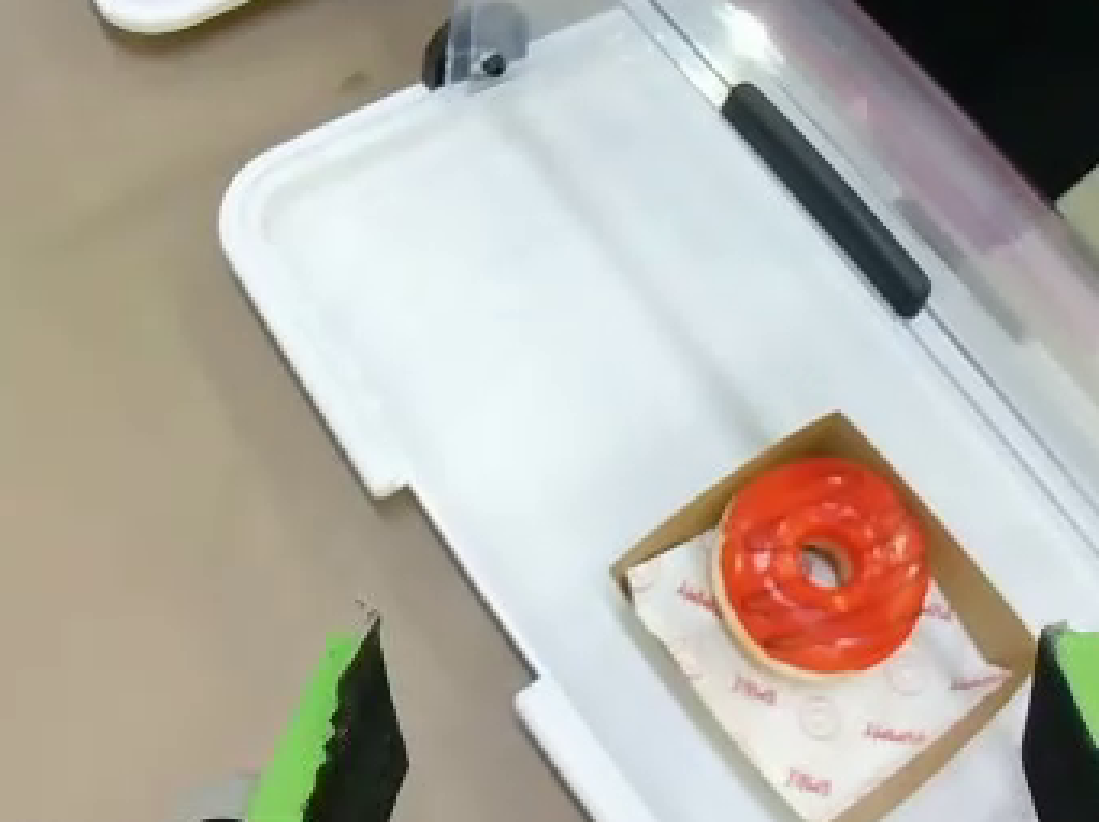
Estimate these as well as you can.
**Depth reading at the red glazed donut seen at (810, 630)?**
Approx. 45.9 centimetres

**Depth reading at the brown box seen at (984, 614)?**
Approx. 48.4 centimetres

**How much is the width of the red glazed donut seen at (810, 630)?**
Approx. 8.9 centimetres

